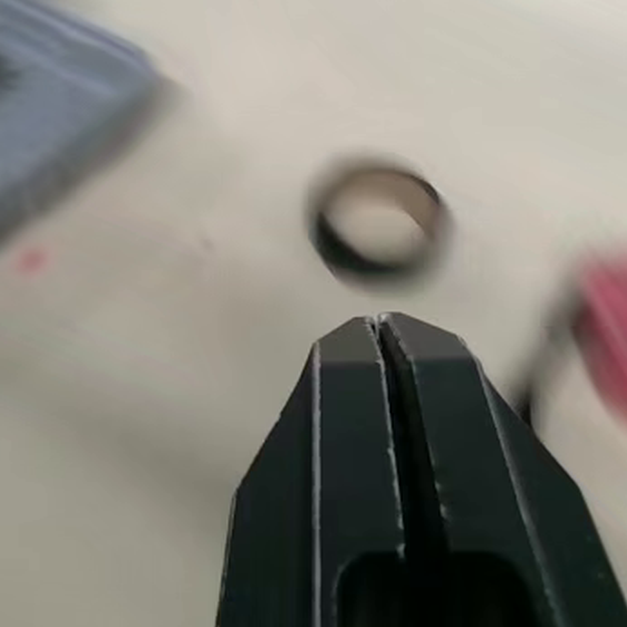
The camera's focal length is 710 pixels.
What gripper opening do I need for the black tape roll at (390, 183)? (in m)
My estimate is 0.044 metres.
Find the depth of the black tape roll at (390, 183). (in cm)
Around 23.7 centimetres.
